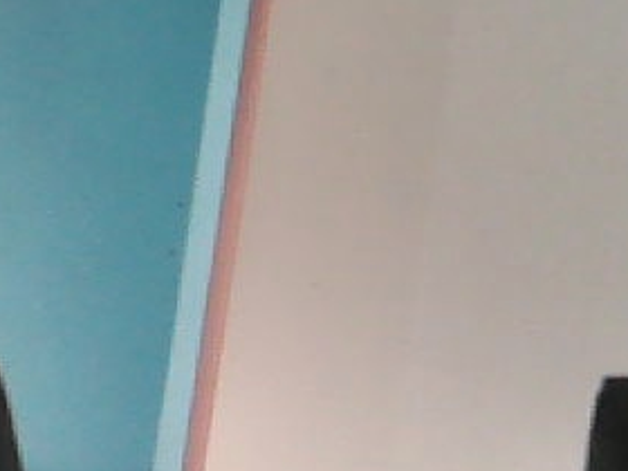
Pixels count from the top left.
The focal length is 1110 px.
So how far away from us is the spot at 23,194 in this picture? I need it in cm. Approximately 27.6 centimeters.
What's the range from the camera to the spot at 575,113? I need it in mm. I'd say 302 millimeters.
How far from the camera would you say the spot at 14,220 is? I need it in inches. About 10.8 inches.
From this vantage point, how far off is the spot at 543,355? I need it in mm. 306 millimeters, roughly.
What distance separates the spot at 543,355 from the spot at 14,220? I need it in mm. Best guess: 145 millimeters.
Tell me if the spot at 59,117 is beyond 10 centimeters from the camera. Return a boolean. True
